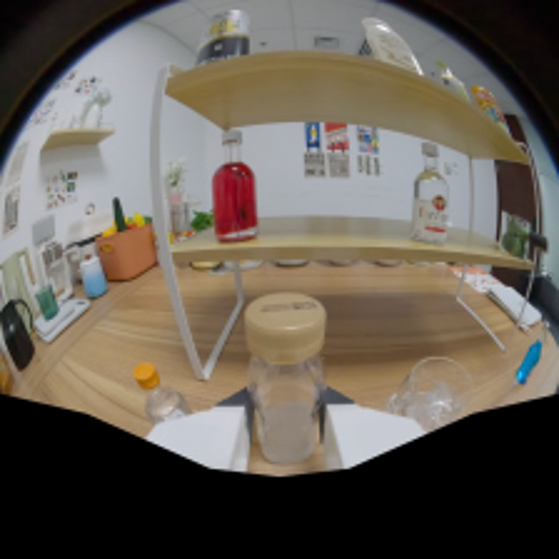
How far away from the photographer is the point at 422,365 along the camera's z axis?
142 millimetres

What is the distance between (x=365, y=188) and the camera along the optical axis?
175.4 centimetres

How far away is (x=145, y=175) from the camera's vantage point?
1.006 m

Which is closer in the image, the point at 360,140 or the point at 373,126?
the point at 373,126

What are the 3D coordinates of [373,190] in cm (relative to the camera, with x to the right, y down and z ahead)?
(85.8, -82.9, 175.3)

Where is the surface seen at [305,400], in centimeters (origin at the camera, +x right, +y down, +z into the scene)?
(1.2, 5.7, 9.2)

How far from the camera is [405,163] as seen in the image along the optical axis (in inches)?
62.79

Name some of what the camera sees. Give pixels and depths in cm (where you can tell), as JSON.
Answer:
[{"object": "tan cap", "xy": [285, 328], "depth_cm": 8.1}, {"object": "empty clear glass cup", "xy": [430, 393]}, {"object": "wooden table", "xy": [363, 338], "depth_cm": 29.7}, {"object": "red bottle", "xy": [235, 193], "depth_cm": 16.3}, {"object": "two-tier wooden shelf", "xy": [338, 238], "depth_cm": 17.7}, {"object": "orange cap", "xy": [145, 378], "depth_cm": 11.3}]

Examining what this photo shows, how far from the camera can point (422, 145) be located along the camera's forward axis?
0.457ft

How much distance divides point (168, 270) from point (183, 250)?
0.023m

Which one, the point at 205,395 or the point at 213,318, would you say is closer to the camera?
the point at 205,395

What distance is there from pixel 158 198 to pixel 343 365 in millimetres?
268

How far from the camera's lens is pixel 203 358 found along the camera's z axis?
271mm

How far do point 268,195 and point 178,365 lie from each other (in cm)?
184.7

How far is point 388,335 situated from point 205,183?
205.2 centimetres

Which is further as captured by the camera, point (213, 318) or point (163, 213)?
point (213, 318)

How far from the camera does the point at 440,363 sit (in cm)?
13.8

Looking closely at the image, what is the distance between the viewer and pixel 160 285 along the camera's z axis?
0.509 meters
